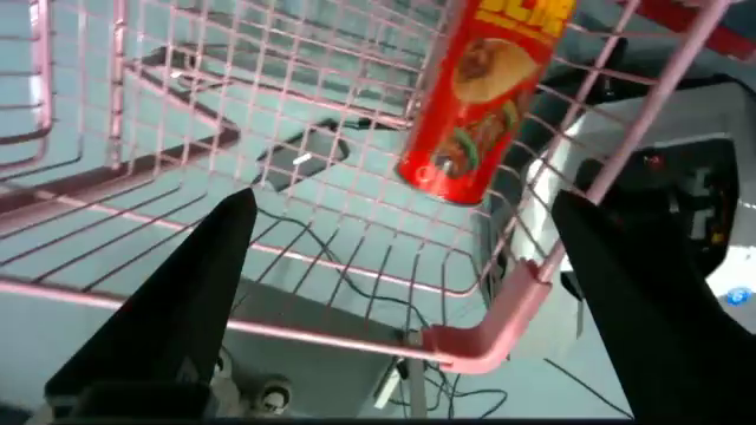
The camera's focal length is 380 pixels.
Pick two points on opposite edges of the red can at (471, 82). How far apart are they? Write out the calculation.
Actual size ≈ 6.1 cm
Opposite edges: (437, 66), (526, 108)
Size in the image = √((526 − 437)² + (108 − 66)²) = 98 px
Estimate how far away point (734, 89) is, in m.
0.641
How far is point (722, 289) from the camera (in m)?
0.822
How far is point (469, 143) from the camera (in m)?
0.238
